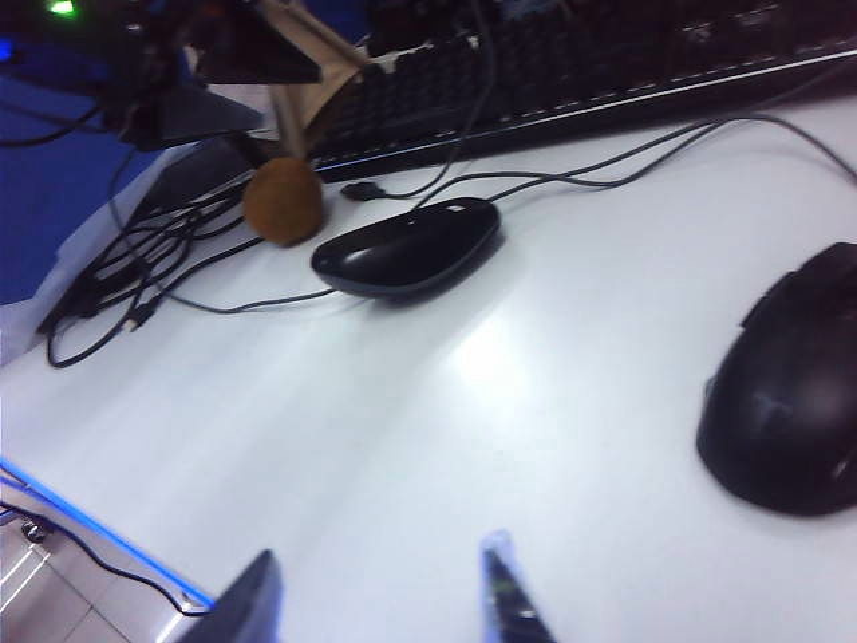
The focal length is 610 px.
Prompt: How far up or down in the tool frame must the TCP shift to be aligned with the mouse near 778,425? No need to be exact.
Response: down 4cm

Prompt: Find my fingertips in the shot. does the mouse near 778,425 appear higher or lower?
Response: higher

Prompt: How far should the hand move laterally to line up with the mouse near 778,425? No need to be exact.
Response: right 11cm

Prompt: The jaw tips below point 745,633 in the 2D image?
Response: no

